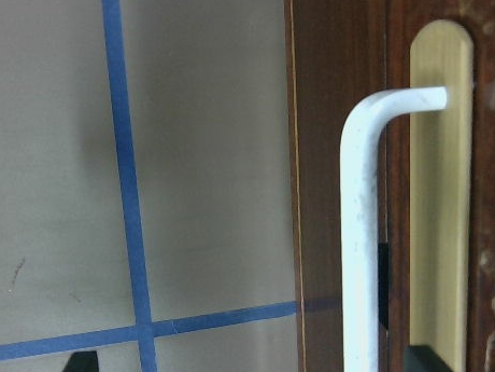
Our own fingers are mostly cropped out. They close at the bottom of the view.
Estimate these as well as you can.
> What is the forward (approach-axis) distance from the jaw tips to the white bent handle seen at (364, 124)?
Roughly 0.006 m.
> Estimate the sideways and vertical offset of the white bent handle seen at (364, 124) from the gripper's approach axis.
Right 0.037 m / up 0.075 m.
